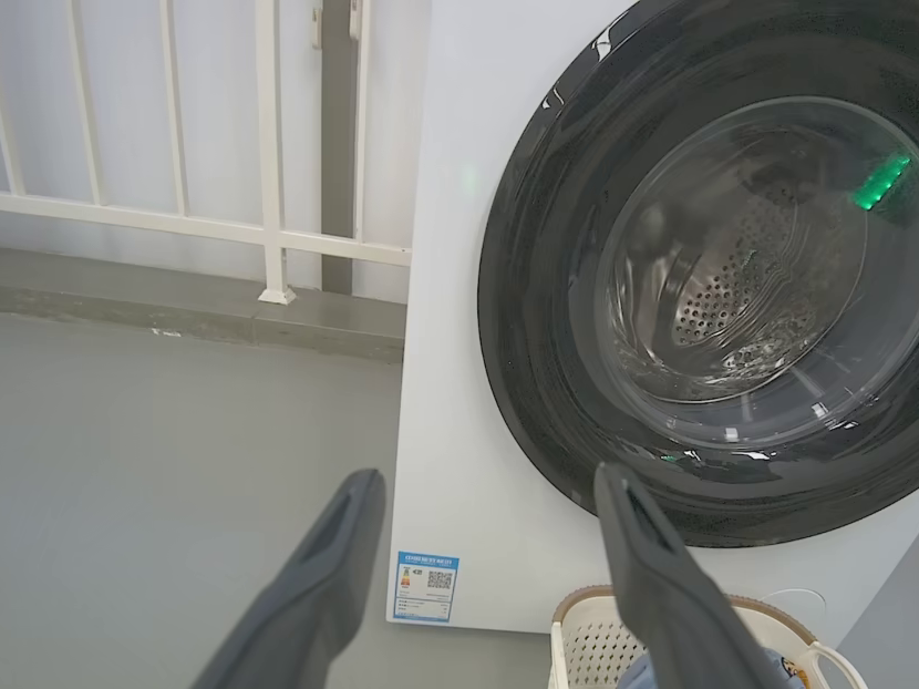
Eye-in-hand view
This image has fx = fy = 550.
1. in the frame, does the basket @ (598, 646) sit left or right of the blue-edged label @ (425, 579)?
right
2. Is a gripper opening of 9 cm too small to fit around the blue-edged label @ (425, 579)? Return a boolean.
false
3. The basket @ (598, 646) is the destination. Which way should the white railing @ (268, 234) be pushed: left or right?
right
